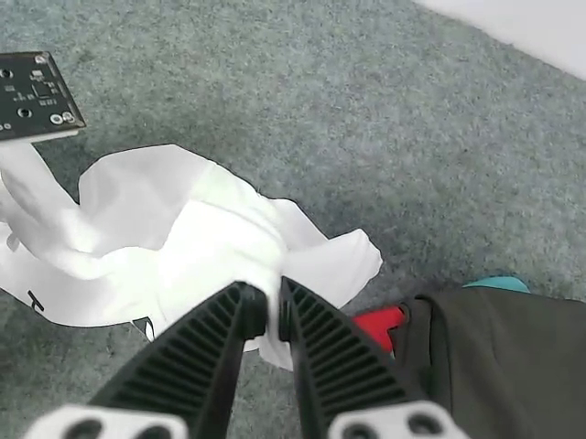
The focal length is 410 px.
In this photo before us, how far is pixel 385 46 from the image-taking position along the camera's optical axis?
0.39 metres

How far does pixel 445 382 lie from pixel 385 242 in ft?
0.44

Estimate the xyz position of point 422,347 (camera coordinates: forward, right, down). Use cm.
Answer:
(25.6, 7.5, 7.9)

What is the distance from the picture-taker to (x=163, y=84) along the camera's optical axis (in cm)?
34.6

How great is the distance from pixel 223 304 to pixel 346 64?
321 millimetres

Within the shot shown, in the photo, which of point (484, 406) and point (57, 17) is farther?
point (57, 17)

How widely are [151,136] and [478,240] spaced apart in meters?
0.30

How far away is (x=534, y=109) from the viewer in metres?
0.41

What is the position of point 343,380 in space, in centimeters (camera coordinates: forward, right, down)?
(8.8, 0.9, 3.4)

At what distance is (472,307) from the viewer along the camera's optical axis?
0.28 m

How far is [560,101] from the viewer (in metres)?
0.42

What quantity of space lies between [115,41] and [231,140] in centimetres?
12.6

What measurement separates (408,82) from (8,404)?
412mm

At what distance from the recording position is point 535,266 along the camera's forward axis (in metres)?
0.38

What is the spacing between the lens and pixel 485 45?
416 mm

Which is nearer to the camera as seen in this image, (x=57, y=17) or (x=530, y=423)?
(x=530, y=423)

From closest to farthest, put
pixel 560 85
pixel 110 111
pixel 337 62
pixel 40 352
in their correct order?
pixel 40 352 → pixel 110 111 → pixel 337 62 → pixel 560 85

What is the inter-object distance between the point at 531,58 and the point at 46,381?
0.52 m

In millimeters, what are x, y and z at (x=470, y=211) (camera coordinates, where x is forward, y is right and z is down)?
(376, 153, -7)

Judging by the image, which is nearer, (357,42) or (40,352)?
(40,352)

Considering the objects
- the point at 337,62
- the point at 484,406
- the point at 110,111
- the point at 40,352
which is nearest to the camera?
the point at 484,406

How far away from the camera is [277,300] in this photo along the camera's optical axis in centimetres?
13.2

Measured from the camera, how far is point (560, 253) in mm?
386
